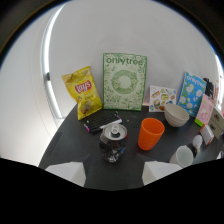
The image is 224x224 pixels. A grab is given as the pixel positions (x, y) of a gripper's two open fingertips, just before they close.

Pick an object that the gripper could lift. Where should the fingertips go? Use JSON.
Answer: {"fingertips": [[96, 139], [130, 140]]}

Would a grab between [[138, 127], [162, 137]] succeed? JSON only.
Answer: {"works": true}

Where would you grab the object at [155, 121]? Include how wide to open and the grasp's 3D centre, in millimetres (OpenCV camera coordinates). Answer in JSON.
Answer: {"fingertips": [[137, 127], [163, 137]], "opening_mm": 90, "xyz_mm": [119, 62, 247]}

